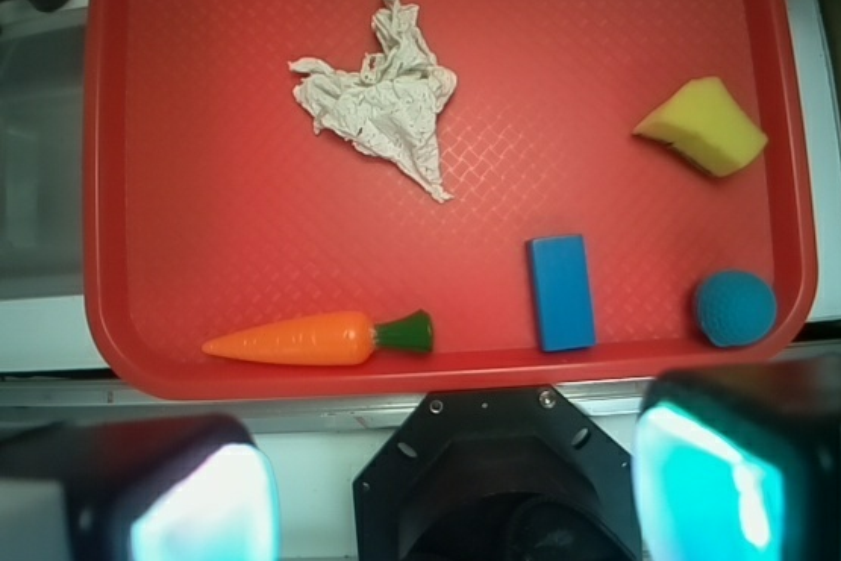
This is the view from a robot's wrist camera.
The blue ball is roughly 1.7 inches across.
